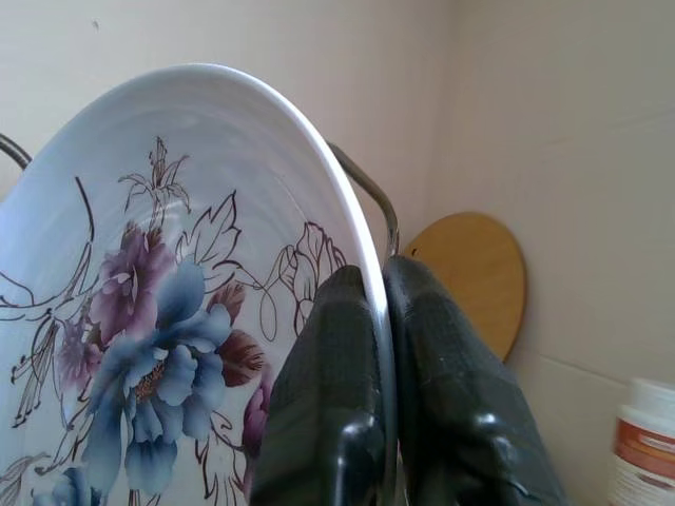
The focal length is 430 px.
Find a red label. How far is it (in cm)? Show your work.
Position in the image: (643, 448)
Endpoints: (640, 467), (652, 432)
Size in pixels = √((652 − 640)² + (467 − 432)²) = 37 px
True size ≈ 2.5 cm
Depth = focal length × true size / size in pixels = 430 × 2.5 / 37 = 29.1 cm
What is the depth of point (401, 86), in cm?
80.3
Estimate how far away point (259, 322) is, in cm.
12.3
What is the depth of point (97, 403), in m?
0.146
